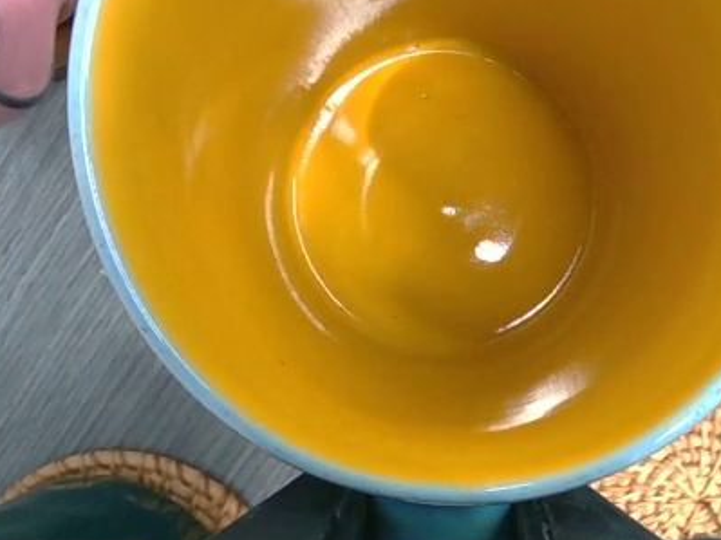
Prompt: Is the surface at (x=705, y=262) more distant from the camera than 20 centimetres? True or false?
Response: false

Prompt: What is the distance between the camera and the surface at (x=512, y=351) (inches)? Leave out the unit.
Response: 5.0

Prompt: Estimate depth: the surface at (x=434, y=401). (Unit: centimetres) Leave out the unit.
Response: 11.5

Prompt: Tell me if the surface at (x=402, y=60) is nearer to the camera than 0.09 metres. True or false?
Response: false

